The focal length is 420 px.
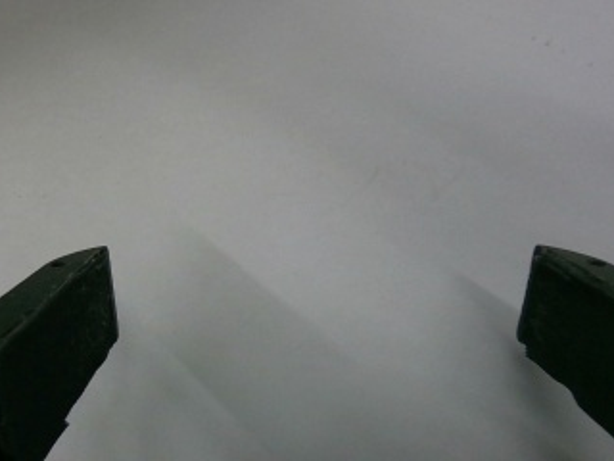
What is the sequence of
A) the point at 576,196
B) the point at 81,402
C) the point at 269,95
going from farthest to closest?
the point at 269,95, the point at 576,196, the point at 81,402

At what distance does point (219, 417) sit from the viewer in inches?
3.92

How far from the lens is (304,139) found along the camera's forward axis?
0.136 meters

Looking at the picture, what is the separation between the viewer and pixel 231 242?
0.395 ft

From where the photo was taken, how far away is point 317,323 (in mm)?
109

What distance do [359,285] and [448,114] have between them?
0.216ft

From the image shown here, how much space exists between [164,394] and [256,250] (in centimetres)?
4.5

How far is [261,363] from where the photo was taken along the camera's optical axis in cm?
10.5

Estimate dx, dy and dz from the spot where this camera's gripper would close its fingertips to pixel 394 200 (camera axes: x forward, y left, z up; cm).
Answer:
(1.2, -2.5, 1.5)

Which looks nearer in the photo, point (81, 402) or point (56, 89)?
point (81, 402)

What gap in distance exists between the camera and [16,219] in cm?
12.7

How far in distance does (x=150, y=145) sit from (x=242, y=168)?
0.113 ft

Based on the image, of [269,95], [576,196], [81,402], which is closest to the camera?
[81,402]

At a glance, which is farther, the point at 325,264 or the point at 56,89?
the point at 56,89

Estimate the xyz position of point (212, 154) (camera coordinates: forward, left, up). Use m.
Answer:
(0.135, 0.031, 0.025)

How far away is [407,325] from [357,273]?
0.018 meters

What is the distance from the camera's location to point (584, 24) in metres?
0.154

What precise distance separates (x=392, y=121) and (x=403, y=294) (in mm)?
58

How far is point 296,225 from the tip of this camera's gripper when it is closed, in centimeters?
1.3

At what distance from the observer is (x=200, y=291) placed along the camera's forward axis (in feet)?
0.375

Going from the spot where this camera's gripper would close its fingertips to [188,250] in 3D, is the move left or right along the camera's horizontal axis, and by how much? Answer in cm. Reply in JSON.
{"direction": "left", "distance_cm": 3.5}

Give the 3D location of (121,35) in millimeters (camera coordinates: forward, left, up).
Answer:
(164, 75, 79)

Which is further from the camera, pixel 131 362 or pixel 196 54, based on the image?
pixel 196 54

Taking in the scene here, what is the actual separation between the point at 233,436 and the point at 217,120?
98 millimetres

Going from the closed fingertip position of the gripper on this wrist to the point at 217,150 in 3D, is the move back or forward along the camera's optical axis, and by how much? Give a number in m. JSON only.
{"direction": "forward", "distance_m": 0.023}

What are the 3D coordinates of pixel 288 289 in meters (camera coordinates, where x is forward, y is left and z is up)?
(0.114, 0.005, -0.016)

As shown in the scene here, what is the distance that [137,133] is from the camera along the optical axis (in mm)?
141
